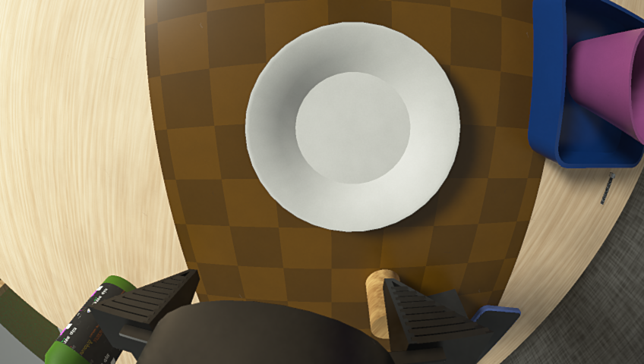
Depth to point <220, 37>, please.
Around 0.183 metres.
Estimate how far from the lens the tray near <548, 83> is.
Around 0.161 metres.
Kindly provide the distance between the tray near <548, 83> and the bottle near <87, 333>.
Around 0.462 metres.
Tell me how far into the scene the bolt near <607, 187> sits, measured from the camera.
Around 0.207 metres.
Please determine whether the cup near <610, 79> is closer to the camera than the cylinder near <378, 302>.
Yes.
